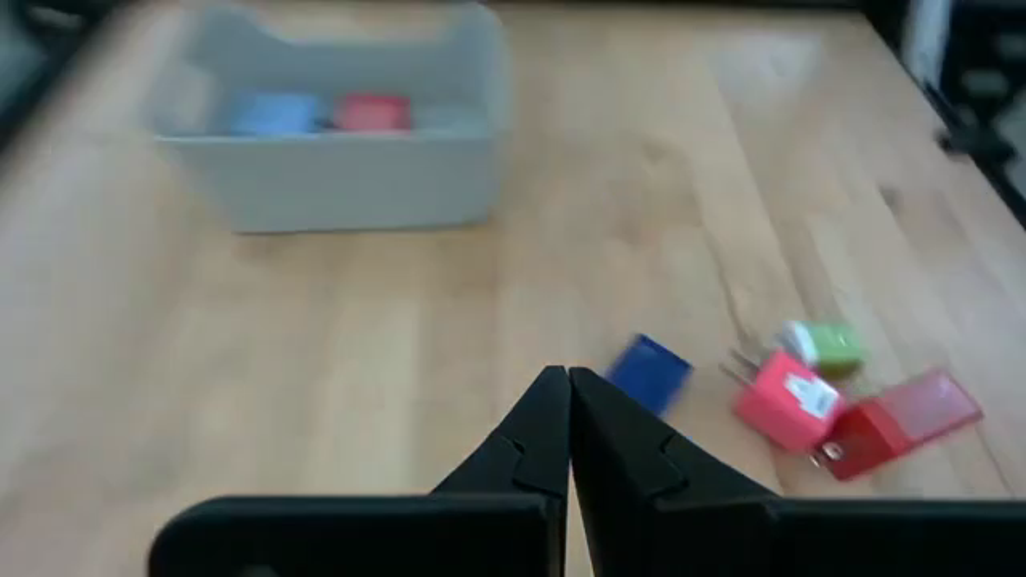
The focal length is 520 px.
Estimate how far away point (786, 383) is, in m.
0.254
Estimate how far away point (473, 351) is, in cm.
29.5
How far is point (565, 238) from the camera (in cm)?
34.3
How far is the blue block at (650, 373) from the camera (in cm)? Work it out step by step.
Physical size ≈ 3.5 cm
Edge pixels: (622, 352), (677, 393)
Size in pixels = √((677 - 622)² + (393 - 352)²) = 69 px
Depth = focal length × physical size / size in pixels = 520 × 3.5 / 69 = 26.4 cm
